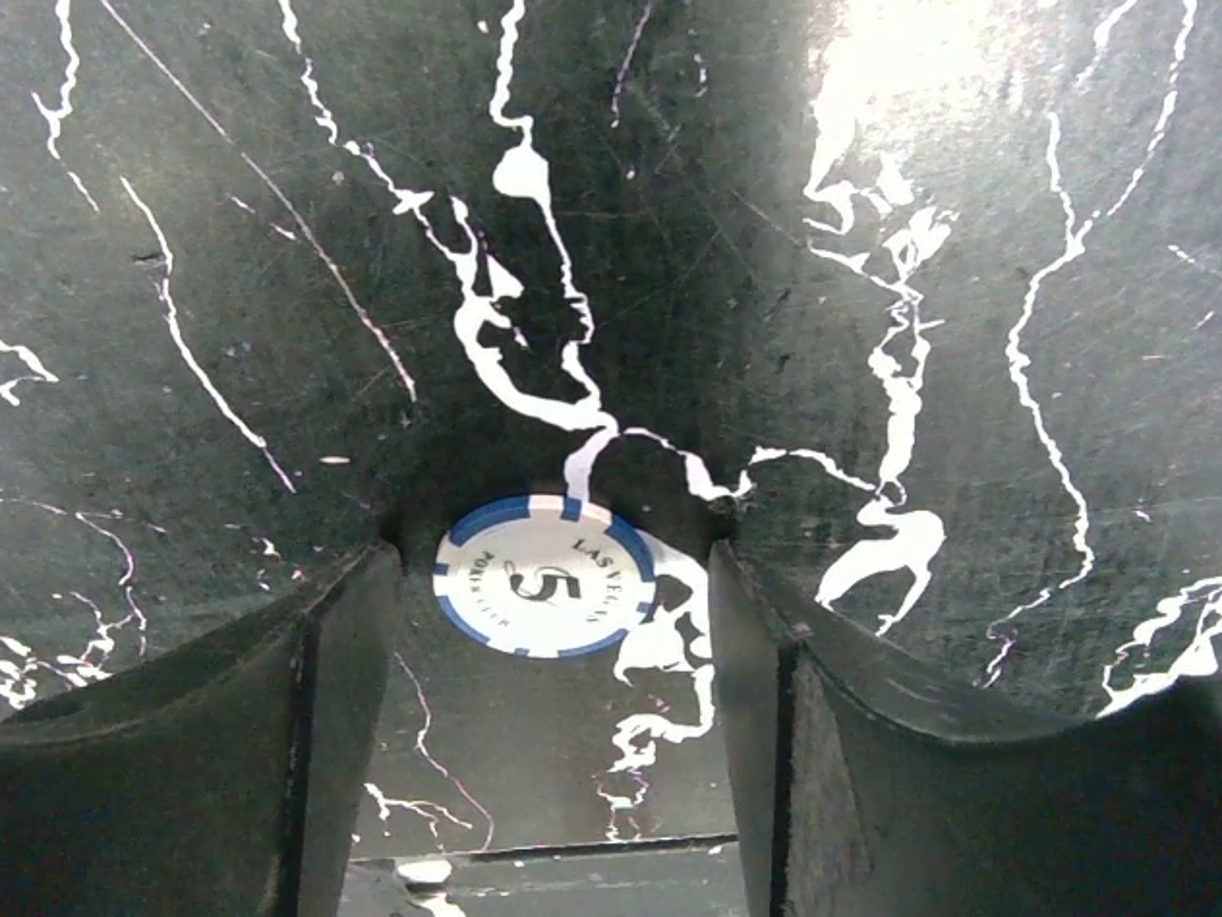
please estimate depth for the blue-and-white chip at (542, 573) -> Its depth is about 0.149 metres.
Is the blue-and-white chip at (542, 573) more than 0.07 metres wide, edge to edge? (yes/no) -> No.
